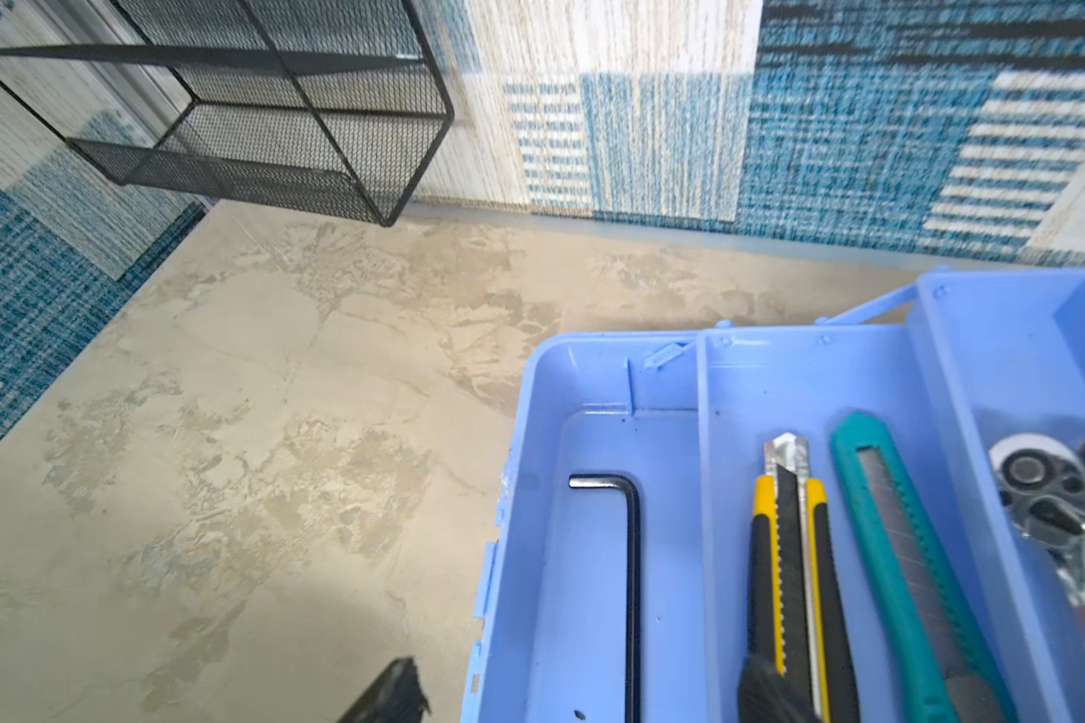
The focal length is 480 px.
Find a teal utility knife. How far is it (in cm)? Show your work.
Location: (961, 712)
Endpoints: (892, 645), (976, 622)
Size in the image = sqrt((976 - 892)^2 + (645 - 622)^2) = 87 px
Physical size: about 3.1 cm
Distance = focal length * physical size / size in the image = 480 * 3.1 / 87 = 17.1 cm
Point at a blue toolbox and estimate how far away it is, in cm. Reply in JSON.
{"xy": [1050, 405], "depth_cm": 18.1}
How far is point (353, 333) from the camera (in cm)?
42.2
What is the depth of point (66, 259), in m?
0.506
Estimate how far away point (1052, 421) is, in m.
0.178
